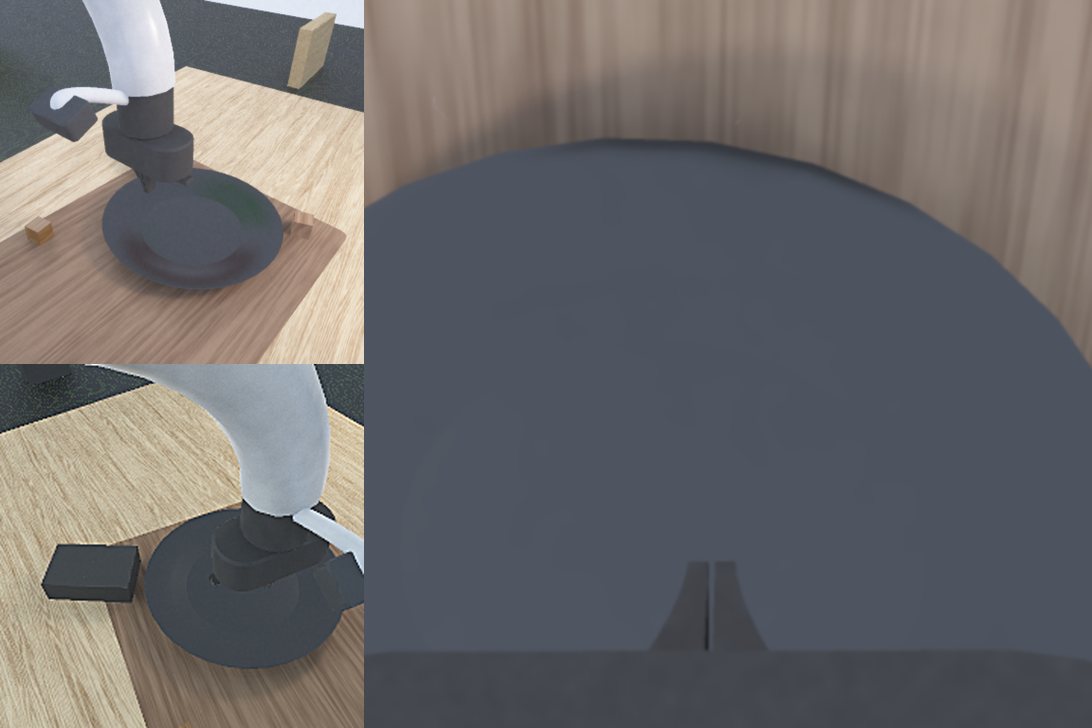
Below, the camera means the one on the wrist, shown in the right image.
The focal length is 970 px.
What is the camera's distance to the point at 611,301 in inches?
9.66

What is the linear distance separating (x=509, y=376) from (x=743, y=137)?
0.088 m

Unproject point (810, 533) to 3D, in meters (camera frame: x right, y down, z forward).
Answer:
(0.024, 0.049, 0.279)

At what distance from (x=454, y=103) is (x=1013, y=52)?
0.437 feet

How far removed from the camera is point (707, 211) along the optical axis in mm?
225

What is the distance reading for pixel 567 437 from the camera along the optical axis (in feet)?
0.874

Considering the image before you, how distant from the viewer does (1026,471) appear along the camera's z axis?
0.257 m

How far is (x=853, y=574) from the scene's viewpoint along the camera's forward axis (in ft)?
0.932

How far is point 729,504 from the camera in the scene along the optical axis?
27.5 centimetres

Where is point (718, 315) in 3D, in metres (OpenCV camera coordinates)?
(-0.003, -0.012, 0.248)

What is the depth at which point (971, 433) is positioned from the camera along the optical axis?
25.6 centimetres

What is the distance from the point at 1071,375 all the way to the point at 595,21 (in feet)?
0.464

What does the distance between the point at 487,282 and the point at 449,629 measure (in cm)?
11.8

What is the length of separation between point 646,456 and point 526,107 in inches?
3.84

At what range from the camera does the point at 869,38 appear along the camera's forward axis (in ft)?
0.740

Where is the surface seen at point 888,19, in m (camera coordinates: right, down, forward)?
(0.037, -0.080, 0.224)

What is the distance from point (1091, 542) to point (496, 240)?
17.4cm

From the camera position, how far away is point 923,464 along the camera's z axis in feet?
0.873
